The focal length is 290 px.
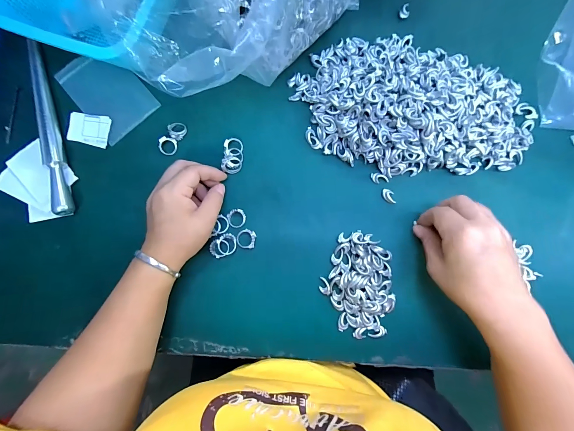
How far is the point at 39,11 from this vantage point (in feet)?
1.09

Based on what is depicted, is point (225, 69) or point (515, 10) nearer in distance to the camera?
point (225, 69)

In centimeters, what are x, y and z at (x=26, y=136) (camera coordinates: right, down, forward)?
(-33.6, -10.2, 36.9)

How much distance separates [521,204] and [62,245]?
21.68 inches

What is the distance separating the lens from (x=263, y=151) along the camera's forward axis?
1.151ft

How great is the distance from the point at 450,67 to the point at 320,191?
212mm

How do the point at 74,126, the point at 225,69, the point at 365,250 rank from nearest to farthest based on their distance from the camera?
the point at 225,69 < the point at 365,250 < the point at 74,126

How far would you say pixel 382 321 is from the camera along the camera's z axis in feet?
1.05

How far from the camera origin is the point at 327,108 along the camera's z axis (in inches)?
13.24

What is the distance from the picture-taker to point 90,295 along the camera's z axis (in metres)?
0.38

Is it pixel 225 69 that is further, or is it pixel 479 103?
pixel 479 103

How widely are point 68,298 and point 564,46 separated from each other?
707 mm

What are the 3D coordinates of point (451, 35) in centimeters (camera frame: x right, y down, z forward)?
(20.5, -22.4, 35.5)

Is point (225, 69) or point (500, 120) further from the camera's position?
point (500, 120)

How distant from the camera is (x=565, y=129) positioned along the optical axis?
1.083ft

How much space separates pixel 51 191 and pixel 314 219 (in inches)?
12.22

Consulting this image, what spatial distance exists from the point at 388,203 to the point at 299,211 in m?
0.10

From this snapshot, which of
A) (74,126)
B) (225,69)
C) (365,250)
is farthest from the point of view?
(74,126)

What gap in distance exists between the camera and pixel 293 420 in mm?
214

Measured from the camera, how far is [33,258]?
0.35 meters

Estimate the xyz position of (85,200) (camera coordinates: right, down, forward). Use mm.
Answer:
(-251, -19, 355)

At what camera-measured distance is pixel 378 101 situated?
1.049 ft

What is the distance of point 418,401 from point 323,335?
0.14 metres
